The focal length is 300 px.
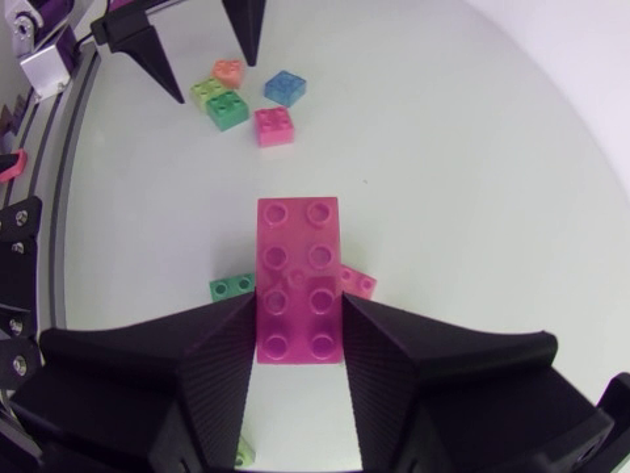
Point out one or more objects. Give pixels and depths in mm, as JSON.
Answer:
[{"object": "long red brick", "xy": [299, 277], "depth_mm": 106}, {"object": "small green brick", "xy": [232, 285], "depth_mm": 191}]

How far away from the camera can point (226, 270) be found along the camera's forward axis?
215 millimetres

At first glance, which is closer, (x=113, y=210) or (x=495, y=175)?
(x=113, y=210)

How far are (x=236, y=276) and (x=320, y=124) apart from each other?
0.569 feet

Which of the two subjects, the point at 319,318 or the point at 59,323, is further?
the point at 59,323

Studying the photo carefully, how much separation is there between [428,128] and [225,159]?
220mm

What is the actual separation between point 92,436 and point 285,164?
0.819 ft

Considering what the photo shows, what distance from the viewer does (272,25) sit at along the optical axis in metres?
0.355

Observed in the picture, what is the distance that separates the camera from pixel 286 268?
10.6 centimetres

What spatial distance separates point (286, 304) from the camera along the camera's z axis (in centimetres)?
10.2

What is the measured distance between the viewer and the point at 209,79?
0.263 m

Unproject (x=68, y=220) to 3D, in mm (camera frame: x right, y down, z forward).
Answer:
(-228, -12, 209)

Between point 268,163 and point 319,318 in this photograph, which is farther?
point 268,163

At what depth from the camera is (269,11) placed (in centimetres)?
37.7

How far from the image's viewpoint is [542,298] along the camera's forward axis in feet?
0.779

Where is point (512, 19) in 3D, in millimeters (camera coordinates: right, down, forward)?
(503, -528, 470)

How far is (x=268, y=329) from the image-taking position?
10.1 cm

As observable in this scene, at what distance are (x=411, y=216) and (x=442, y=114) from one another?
0.158 m
